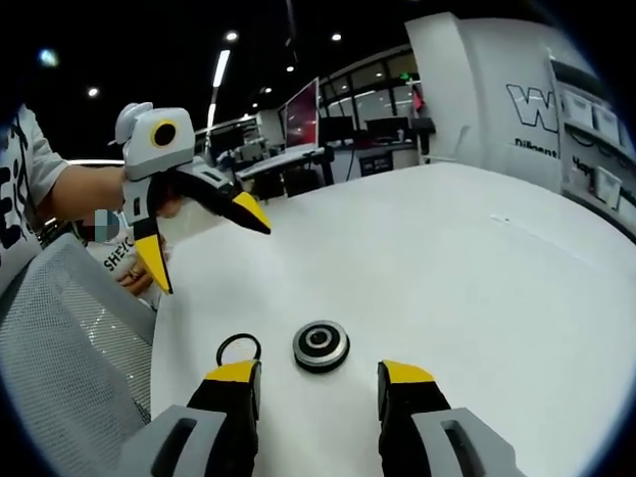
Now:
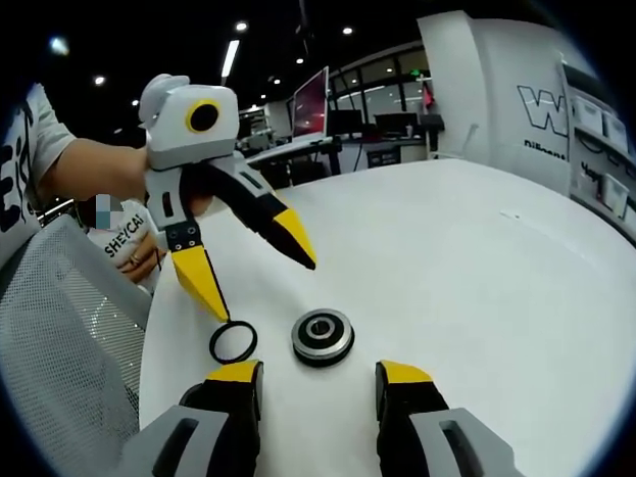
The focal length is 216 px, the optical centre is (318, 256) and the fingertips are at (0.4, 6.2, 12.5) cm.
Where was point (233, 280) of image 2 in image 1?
[233, 293]
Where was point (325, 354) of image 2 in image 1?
[324, 361]
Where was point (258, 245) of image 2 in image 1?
[255, 259]
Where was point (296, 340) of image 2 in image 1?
[297, 349]
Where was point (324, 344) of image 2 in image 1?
[322, 353]
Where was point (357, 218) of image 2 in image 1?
[350, 228]
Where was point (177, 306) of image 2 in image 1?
[180, 320]
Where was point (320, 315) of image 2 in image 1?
[318, 326]
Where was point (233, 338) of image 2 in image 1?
[238, 350]
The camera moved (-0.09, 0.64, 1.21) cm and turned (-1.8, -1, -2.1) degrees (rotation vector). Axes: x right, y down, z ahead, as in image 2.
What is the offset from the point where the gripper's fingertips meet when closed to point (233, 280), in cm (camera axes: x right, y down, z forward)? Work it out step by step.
In image 1: (233, 293)
Lens distortion: small
Corrected for the turn = (233, 293) rotated by (1.8, 1, 2.1) degrees = (237, 283)
Parallax in x = 237 − 233 = 4 px, too small to triangulate
Estimated depth ≈ 23.6 cm
Right of the camera ≈ -9.9 cm
Down from the camera ≈ 2.7 cm
Offset = (right, down, depth) − fingertips = (-9.9, 2.7, 23.6) − (0.4, 6.2, 12.5) = (-10.3, -3.5, 11.1) cm
Would closing now pinch that exact spot? no
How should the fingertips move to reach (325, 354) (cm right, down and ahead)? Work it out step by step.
In image 1: (324, 361)
Lens distortion: small
Corrected for the turn = (324, 361) rotated by (1.8, 1, 2.1) degrees = (324, 353)
Parallax in x = 324 − 325 = -1 px, too small to triangulate
Estimated depth ≈ 12.6 cm
Right of the camera ≈ 0.4 cm
Down from the camera ≈ 6.1 cm
Offset = (right, down, depth) − fingertips = (0.4, 6.1, 12.6) − (0.4, 6.2, 12.5) = (0.0, -0.1, 0.1) cm
Would closing now pinch that exact spot? yes
